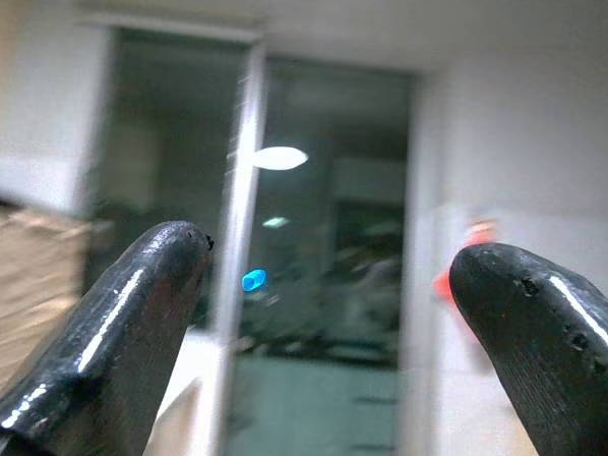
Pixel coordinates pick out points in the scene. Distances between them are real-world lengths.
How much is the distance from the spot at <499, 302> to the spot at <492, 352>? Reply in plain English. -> About 12mm apart.
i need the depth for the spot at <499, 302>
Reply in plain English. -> 80mm, roughly.
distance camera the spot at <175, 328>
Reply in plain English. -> The camera is 80mm from the spot at <175, 328>.
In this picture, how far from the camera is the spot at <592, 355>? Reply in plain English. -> I'd estimate 61mm.
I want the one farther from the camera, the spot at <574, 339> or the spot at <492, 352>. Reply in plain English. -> The spot at <492, 352> is further away.
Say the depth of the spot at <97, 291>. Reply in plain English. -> It's about 67mm away.
